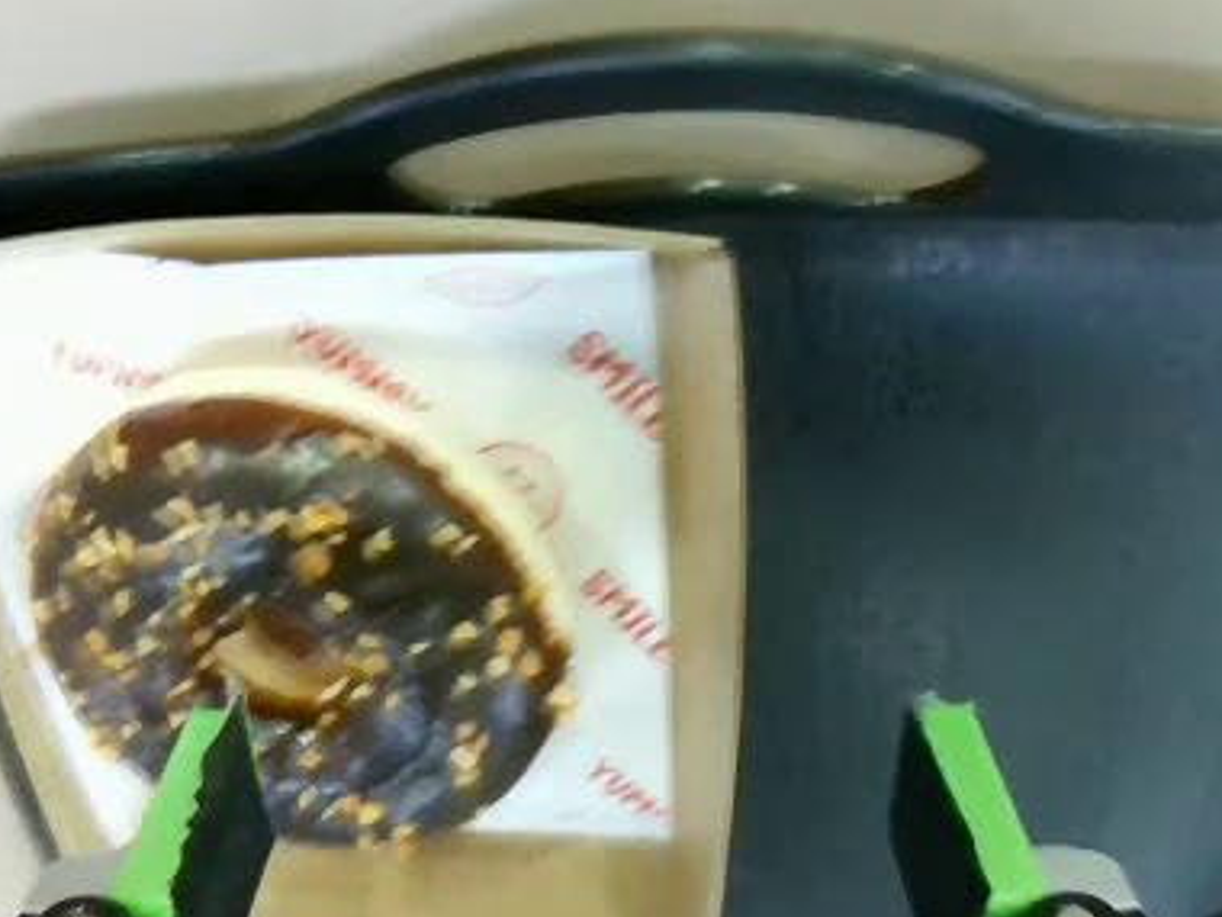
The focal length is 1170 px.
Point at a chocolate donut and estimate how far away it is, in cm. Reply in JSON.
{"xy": [300, 616], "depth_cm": 17.5}
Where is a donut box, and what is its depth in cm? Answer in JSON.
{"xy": [699, 583], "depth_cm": 17.5}
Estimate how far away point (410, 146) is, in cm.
15.6
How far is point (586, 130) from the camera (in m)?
0.17
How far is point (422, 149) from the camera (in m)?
0.16
